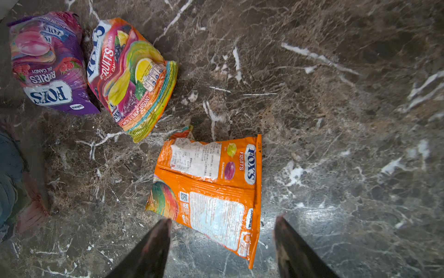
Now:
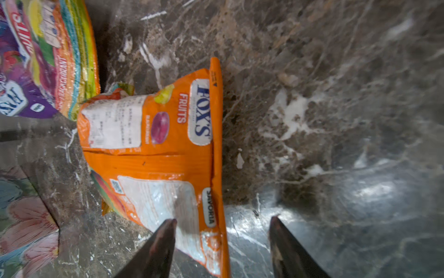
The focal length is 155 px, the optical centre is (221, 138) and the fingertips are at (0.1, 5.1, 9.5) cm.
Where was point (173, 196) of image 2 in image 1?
[229, 209]
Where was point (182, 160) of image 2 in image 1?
[240, 191]
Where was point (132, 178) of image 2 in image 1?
[203, 195]
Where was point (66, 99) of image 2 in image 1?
[134, 120]
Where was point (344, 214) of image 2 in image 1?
[310, 229]
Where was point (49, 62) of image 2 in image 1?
[136, 96]
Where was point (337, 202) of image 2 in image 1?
[308, 223]
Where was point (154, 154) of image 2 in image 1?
[224, 185]
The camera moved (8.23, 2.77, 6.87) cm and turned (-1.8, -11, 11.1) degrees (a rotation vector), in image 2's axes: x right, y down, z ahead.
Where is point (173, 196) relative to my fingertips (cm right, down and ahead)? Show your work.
Same point in image 1: (229, 209)
Lens distortion: small
With the camera's turn undone = (229, 209) rotated by (1.8, 11, -11.1) degrees = (273, 200)
Shift in x = 273 - 173 = 100 px
Pixels from centre = 273 - 221 = 52 px
Depth = (focal length * move right - pixels from centre * move ahead) / shift = (155 * 8.23 - 52 * 6.87) / 100 = (1275.65 - 357.24) / 100 = 918.41 / 100 = 9.2 cm
Right of the camera: about -2.8 cm
Down from the camera: about 3.2 cm
From the fingertips = (right, down, depth) - fingertips = (-2.8, 3.2, 9.2) - (0.1, 5.1, 9.5) = (-2.9, -1.9, -0.3) cm
If I closed now, would that point be between the fingertips? maybe
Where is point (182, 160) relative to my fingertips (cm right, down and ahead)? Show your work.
Same point in image 1: (240, 191)
Lens distortion: small
With the camera's turn undone = (240, 191) rotated by (1.8, 11, -11.1) degrees = (281, 180)
Shift in x = 281 - 182 = 99 px
Pixels from centre = 281 - 221 = 60 px
Depth = (focal length * move right - pixels from centre * move ahead) / shift = (155 * 8.23 - 60 * 6.87) / 99 = (1275.65 - 412.2) / 99 = 863.45 / 99 = 8.7 cm
Right of the camera = (x - centre x) * depth / focal length = (182 - 221) * 8.7 / 155 = -2.2 cm
Down from the camera = (y - centre y) * depth / focal length = (160 - 138) * 8.7 / 155 = 1.2 cm
From the fingertips = (right, down, depth) - fingertips = (-2.2, 1.2, 8.7) - (0.1, 5.1, 9.5) = (-2.3, -3.9, -0.8) cm
If I closed now, would that point be between the fingertips? no
